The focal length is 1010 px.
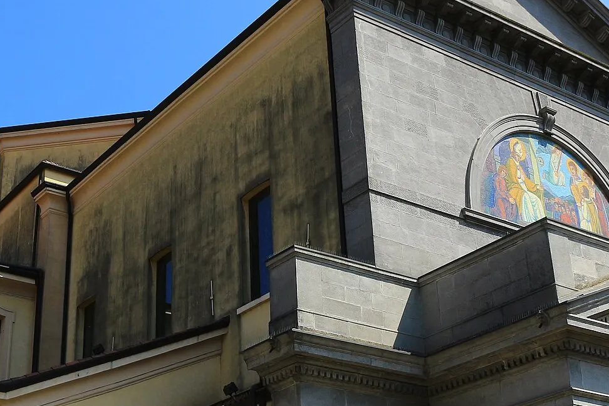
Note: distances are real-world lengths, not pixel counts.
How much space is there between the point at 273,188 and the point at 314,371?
482cm

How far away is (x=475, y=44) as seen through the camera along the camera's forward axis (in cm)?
1717

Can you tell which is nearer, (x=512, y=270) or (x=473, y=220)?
(x=512, y=270)

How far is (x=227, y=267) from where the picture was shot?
17.1 meters

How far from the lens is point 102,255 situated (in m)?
21.4

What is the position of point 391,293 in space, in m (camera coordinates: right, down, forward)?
(1.12, 1.17, 13.27)

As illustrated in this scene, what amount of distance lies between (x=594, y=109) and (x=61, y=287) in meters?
11.9

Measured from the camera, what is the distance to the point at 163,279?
1929 centimetres

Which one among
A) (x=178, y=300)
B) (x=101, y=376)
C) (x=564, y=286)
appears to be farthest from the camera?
(x=178, y=300)

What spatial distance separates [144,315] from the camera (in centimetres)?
1920

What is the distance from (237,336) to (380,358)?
3.53 meters

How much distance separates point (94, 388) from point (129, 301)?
5.36 meters

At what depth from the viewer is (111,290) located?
20.7 metres

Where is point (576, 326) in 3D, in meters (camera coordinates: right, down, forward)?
(2.95, 1.35, 11.39)

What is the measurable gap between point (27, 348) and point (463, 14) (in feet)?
39.1

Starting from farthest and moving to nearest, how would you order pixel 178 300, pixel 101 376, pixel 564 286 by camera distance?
pixel 178 300 → pixel 101 376 → pixel 564 286

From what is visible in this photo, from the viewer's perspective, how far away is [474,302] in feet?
42.1

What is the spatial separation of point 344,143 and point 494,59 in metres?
3.89

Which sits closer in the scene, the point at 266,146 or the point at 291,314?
the point at 291,314

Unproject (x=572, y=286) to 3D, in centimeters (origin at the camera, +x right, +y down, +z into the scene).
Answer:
(308, 96, 1202)

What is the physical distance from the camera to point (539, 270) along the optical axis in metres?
12.1

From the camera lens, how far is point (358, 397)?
12.4 metres

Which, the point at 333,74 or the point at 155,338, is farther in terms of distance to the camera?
the point at 155,338
